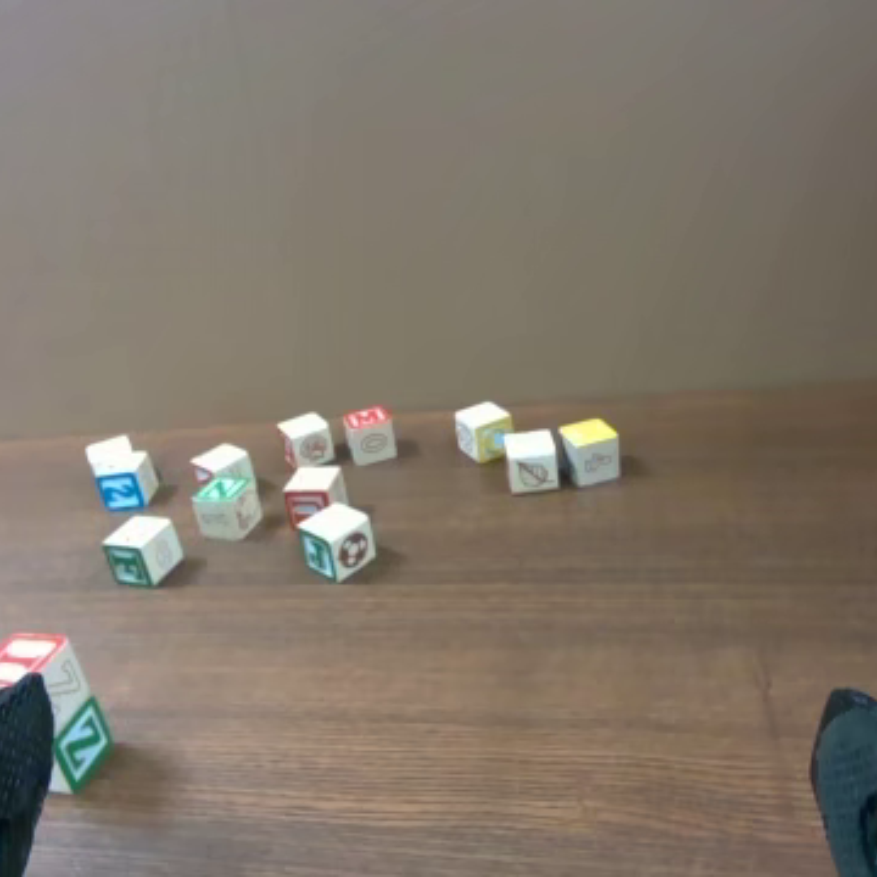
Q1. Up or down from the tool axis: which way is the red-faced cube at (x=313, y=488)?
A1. down

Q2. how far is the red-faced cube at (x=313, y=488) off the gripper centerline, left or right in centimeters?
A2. left by 7.7

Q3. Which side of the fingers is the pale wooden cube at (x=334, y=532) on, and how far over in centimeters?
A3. left by 5.7

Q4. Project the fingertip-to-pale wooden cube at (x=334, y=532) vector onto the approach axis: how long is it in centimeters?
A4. 30.8

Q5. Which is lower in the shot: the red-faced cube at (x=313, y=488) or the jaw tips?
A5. the jaw tips

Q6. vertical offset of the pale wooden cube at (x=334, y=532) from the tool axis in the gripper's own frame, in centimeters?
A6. down by 16.1

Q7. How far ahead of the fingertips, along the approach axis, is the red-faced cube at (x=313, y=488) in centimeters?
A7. 35.9

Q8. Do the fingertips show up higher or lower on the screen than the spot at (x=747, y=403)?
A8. lower

